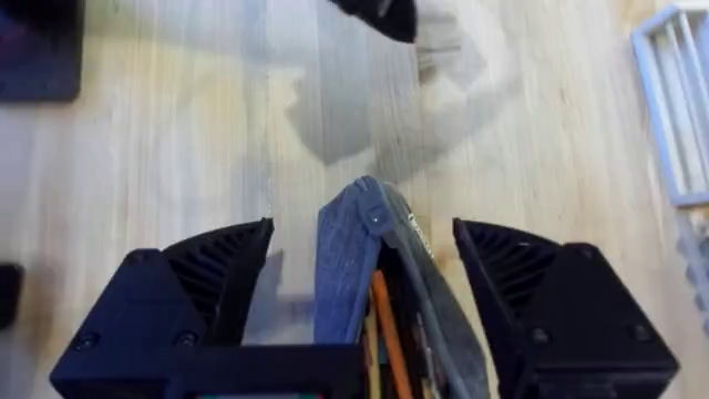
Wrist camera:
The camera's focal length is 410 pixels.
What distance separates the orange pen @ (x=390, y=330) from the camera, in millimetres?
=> 293 millimetres
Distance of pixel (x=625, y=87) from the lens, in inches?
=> 16.3 inches
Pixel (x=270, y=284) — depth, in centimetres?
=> 32.7 centimetres
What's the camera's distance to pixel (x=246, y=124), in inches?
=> 13.6 inches
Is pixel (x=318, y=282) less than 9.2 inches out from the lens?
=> No
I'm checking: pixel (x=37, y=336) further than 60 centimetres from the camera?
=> No
